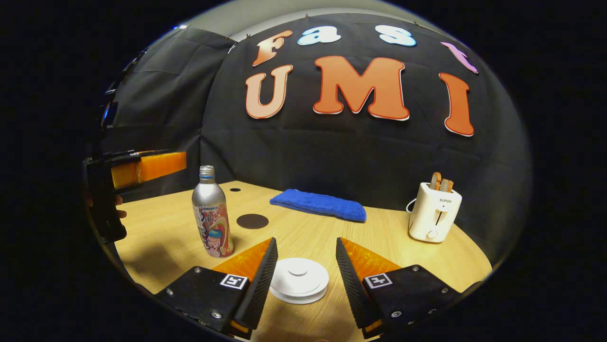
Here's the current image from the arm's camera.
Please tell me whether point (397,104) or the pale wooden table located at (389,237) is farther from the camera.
Point (397,104).
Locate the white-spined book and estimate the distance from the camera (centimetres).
Not in frame.
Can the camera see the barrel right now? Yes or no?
No.
